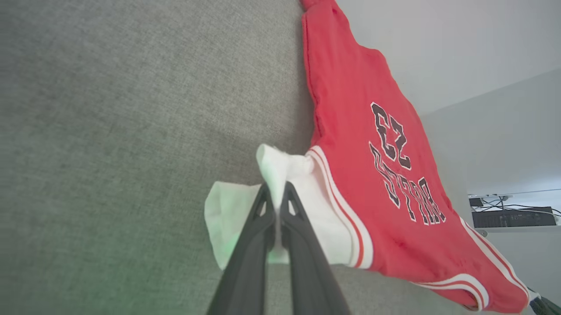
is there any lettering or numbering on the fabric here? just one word yes
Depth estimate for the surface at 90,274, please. 4.1 inches
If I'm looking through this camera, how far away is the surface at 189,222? 5.2 inches
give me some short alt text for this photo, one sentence a robot gripper reaching toward a red jersey and white cloth on a grey surface.
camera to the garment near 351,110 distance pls 9.1 inches
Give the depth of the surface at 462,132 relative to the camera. 30.0 inches
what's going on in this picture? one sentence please a dark gripper is over a white piece of cloth next to a red sports jersey with white and black trim and lettering, all lying on a grey surface.
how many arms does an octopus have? eight arms
